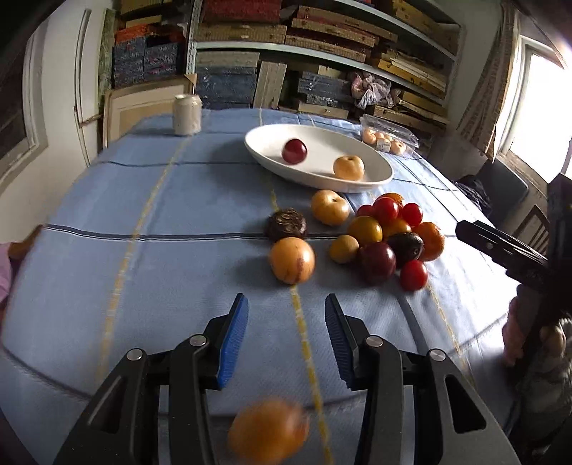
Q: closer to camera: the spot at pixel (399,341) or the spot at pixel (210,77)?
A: The spot at pixel (399,341)
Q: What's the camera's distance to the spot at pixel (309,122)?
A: 58 centimetres
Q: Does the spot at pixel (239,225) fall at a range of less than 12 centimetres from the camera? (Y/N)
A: N
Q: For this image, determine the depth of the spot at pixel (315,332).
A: 16 centimetres
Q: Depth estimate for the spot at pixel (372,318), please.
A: 17 centimetres
